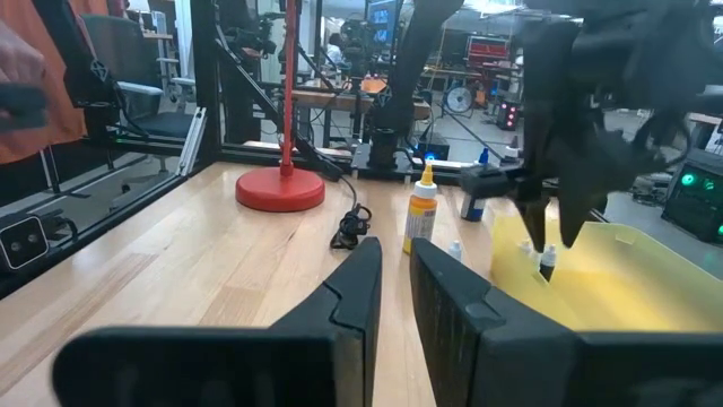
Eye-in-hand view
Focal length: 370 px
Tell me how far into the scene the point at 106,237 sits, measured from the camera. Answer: Around 0.467 m.
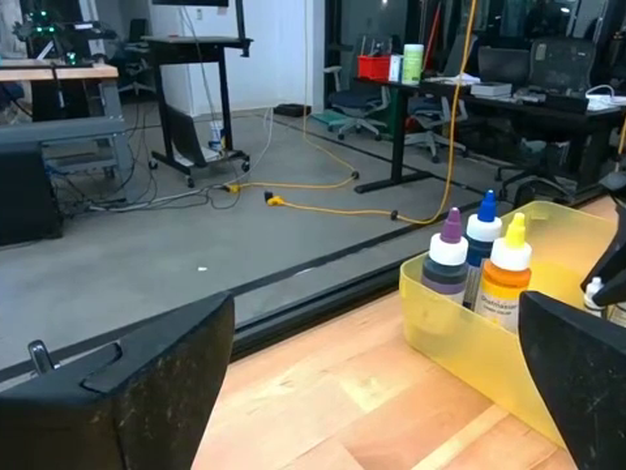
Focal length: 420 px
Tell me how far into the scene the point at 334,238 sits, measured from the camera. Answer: Around 2.355 m.
